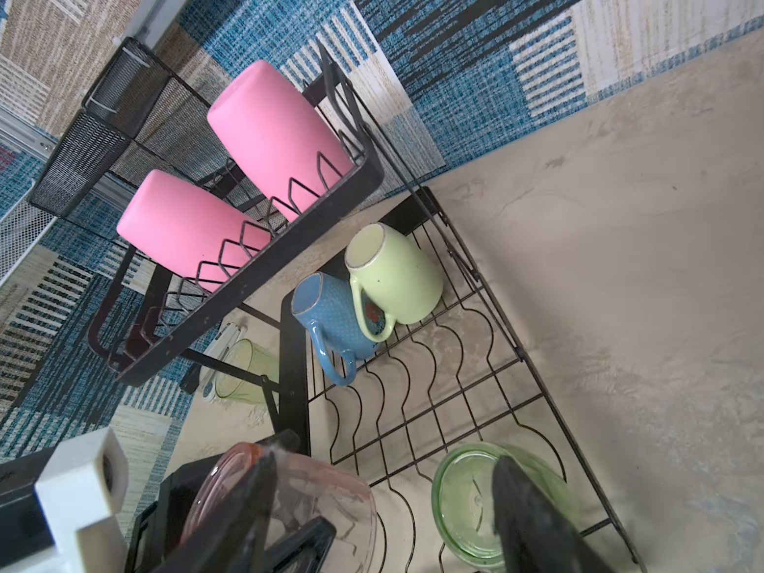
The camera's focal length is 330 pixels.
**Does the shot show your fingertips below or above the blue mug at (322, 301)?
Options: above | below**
below

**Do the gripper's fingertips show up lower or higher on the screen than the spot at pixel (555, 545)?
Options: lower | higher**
higher

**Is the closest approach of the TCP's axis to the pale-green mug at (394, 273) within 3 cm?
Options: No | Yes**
No

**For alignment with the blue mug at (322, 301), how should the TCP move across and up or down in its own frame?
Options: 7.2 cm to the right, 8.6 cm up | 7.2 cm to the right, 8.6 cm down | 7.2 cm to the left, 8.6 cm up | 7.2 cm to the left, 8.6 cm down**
7.2 cm to the left, 8.6 cm down

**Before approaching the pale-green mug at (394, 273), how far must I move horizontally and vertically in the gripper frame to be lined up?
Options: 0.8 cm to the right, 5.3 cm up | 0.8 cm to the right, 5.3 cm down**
0.8 cm to the right, 5.3 cm down

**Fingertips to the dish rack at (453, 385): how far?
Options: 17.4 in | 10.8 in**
10.8 in

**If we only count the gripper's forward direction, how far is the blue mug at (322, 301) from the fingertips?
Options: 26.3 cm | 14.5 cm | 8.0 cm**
26.3 cm

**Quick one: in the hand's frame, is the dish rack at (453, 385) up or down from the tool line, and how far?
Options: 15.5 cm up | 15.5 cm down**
15.5 cm down

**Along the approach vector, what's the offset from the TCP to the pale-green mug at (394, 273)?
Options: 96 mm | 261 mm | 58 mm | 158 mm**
261 mm

